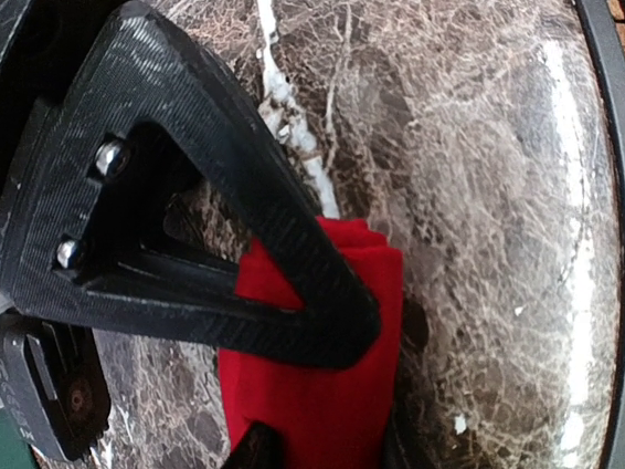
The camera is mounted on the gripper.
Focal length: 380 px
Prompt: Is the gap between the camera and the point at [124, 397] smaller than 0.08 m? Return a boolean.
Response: false

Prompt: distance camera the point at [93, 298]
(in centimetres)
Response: Roughly 6.6 cm from the viewpoint.

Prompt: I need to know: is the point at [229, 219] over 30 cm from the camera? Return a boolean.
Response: false

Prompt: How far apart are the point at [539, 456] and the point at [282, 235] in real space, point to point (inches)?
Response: Around 3.5 in.

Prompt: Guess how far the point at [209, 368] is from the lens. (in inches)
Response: 4.8 in.

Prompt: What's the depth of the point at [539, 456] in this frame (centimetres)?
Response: I'd estimate 7.7 cm.

